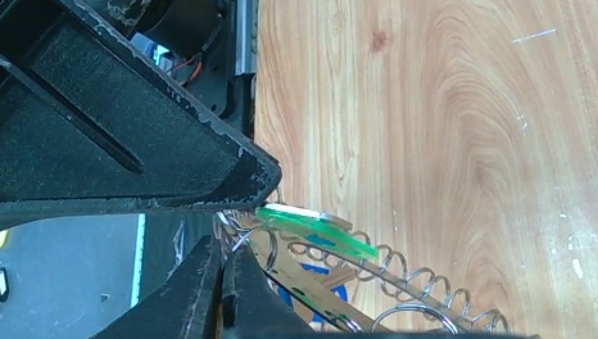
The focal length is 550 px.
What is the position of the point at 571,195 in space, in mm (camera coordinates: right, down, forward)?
(134, 13, 285)

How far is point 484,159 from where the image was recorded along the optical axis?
319mm

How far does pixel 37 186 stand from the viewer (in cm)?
13.8

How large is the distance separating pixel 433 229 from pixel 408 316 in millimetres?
52

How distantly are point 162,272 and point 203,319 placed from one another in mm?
387

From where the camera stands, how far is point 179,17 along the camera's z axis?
1.524 feet

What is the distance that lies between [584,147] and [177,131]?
227 millimetres

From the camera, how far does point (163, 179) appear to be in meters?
0.14

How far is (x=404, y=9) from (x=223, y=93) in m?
0.16

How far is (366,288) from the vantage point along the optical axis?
1.109 feet

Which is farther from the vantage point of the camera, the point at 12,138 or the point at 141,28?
the point at 141,28

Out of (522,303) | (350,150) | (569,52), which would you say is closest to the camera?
(522,303)

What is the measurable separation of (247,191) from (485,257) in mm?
198

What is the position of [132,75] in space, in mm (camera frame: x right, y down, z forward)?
(-44, -25, 142)

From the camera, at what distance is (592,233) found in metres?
0.27

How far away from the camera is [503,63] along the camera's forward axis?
330 mm

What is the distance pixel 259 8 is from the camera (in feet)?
1.62

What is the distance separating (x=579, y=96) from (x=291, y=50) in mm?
221

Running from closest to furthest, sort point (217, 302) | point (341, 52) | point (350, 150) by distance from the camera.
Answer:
point (217, 302), point (350, 150), point (341, 52)

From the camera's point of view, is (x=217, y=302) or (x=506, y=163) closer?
(x=217, y=302)

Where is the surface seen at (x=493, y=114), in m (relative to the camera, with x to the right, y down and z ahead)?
(0.109, -0.031, 0.325)

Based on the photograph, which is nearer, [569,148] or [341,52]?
[569,148]

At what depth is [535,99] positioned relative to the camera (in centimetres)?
31.2
